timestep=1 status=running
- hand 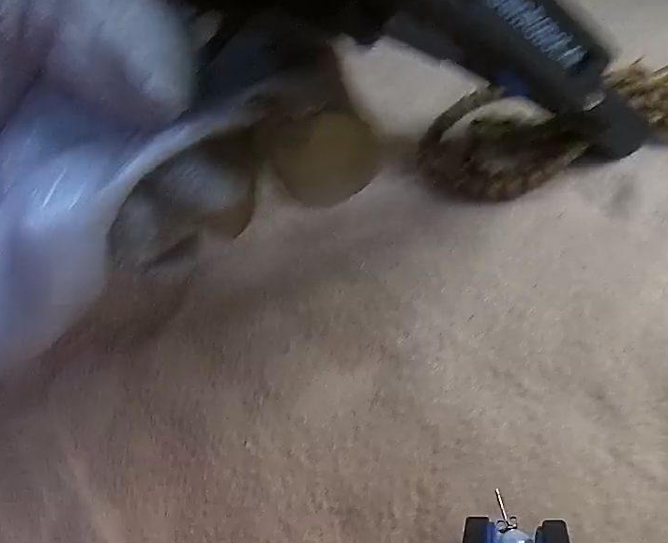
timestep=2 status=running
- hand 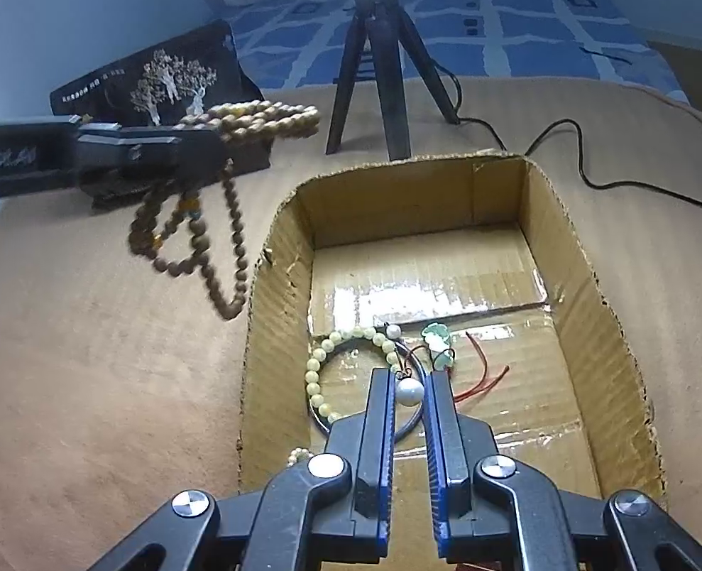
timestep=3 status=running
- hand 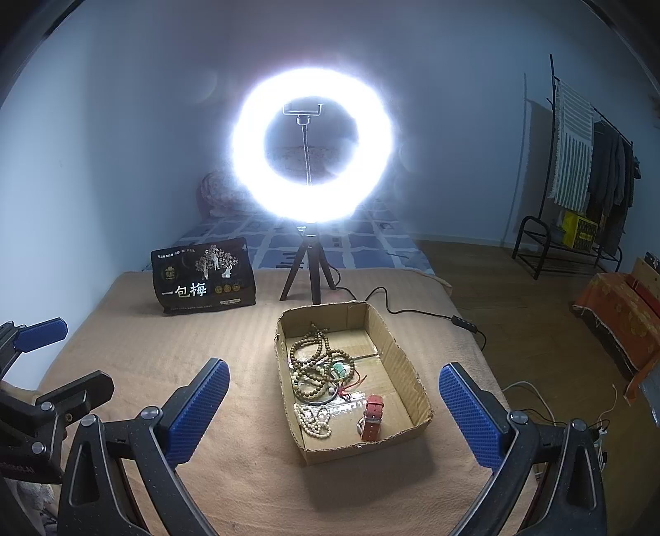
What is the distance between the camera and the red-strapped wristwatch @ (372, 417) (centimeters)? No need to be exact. about 27 cm
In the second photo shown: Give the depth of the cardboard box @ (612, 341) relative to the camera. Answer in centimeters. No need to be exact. about 18 cm
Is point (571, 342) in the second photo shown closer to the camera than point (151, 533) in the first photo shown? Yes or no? no
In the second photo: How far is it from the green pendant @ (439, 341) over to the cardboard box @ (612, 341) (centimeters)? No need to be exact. about 10 cm
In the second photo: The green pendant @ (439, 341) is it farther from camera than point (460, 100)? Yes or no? no
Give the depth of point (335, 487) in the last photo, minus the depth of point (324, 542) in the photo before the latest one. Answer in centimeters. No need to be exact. 17 cm
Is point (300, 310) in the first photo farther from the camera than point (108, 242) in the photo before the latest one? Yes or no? no
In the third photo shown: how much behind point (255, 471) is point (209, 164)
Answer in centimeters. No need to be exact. about 93 cm
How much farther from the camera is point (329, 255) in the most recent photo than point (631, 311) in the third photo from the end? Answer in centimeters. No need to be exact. 66 cm
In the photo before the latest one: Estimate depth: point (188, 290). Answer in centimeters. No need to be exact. about 34 cm
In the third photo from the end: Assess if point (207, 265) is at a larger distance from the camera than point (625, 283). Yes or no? yes
